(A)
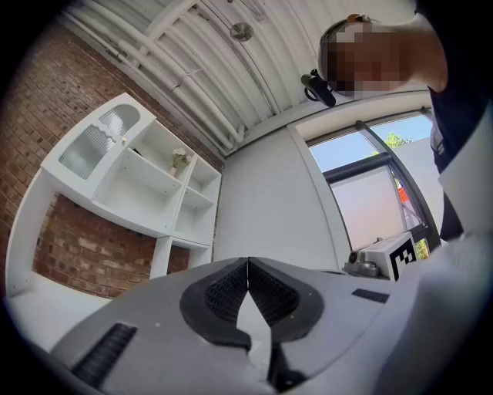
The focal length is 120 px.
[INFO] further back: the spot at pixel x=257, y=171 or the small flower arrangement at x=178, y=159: spot at pixel x=257, y=171
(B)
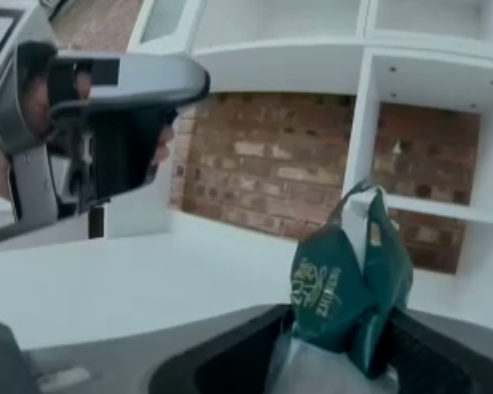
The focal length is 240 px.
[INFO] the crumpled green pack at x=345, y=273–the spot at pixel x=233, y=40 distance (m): 0.75
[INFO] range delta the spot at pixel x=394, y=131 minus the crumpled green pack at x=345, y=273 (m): 0.49
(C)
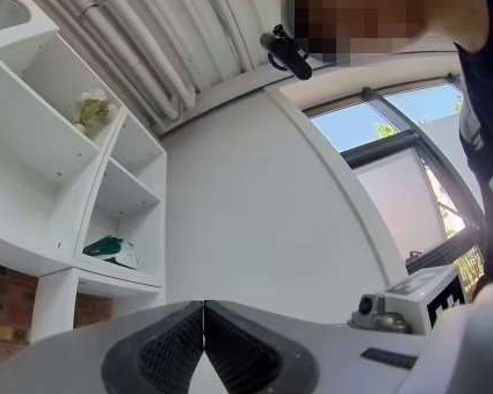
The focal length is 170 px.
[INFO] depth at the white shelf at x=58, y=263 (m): 0.20
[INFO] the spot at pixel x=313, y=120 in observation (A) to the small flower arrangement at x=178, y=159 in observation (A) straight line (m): 1.76
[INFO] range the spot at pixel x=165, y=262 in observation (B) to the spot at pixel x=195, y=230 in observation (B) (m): 0.20
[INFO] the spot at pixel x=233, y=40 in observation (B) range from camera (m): 0.66
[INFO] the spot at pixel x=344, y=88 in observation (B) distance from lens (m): 0.56
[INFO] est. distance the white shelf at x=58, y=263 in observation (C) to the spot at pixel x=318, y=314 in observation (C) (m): 0.85
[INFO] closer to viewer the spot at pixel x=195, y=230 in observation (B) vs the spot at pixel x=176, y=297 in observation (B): spot at pixel x=176, y=297 in observation (B)
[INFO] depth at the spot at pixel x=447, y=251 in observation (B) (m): 0.50
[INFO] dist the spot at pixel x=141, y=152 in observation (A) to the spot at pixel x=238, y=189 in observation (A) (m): 1.05
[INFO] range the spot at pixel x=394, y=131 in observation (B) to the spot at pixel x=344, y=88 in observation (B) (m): 0.20
